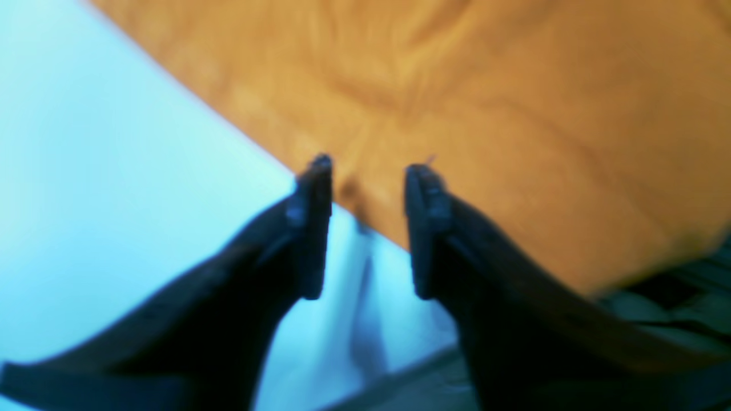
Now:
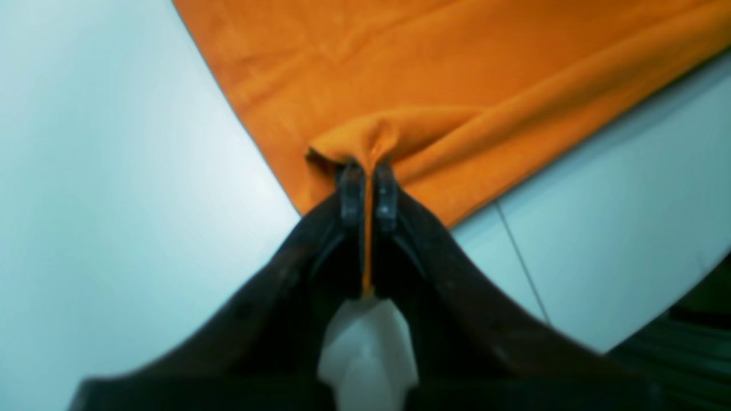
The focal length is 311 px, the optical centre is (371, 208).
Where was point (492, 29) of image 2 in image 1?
out of view
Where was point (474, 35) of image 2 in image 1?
out of view
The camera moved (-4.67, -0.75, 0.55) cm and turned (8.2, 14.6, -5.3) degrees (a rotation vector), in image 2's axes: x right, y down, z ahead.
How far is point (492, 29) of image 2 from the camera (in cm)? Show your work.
In image 1: out of view, so can't triangulate
Estimated depth ~ 18.5 cm
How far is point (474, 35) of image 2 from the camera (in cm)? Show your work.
In image 1: out of view, so can't triangulate
Estimated depth ~ 18.4 cm
